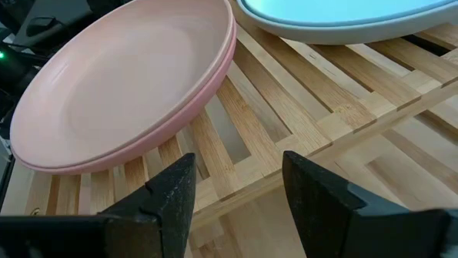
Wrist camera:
In the wrist camera image, does the light blue plate near 301,3 need to be moved right or left to be at the pink plate near 135,65?
a: left b: right
a
Down or up in the picture: which way must the light blue plate near 301,3 go to end up at the pink plate near 135,65?
a: down b: up
a
